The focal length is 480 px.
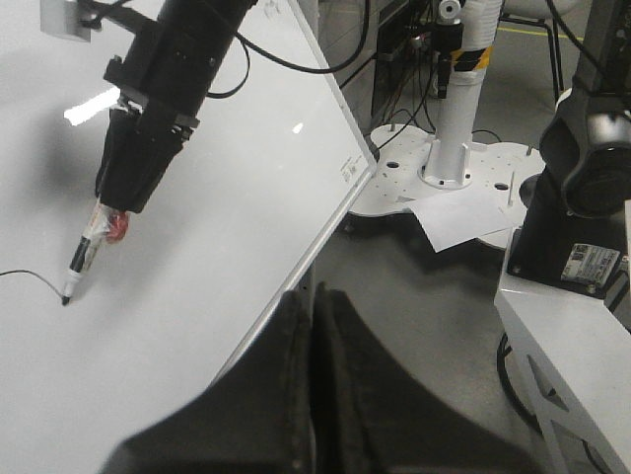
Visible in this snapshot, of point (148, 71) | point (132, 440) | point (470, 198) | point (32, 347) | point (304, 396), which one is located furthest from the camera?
point (470, 198)

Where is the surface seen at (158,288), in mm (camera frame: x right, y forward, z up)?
(-153, 469, -71)

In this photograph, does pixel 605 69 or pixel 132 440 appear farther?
pixel 605 69

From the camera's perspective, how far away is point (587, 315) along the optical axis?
1.596ft

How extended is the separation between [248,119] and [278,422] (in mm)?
567

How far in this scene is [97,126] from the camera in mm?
441

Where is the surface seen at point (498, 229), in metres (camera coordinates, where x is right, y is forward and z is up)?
(0.633, 1.689, -0.050)

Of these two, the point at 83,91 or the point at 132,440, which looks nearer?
the point at 132,440

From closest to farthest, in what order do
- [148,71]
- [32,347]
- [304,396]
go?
[304,396]
[148,71]
[32,347]

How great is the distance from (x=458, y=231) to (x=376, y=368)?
166.8cm

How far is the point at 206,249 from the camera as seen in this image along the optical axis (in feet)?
1.715

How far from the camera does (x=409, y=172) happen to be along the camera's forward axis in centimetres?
207.1

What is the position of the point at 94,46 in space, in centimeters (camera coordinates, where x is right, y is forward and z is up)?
(-20.6, 45.2, 15.6)

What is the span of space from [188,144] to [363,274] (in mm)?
1246

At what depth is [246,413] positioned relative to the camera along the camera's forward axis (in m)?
0.064

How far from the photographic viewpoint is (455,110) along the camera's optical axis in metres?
1.765

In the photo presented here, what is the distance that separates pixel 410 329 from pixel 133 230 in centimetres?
119.0

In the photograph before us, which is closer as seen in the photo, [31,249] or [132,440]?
[132,440]

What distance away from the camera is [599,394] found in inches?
17.70

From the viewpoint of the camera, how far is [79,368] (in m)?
0.400

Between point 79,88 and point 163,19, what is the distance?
5.73 inches

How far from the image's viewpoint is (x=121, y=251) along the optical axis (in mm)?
443

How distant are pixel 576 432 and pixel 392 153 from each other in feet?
5.899
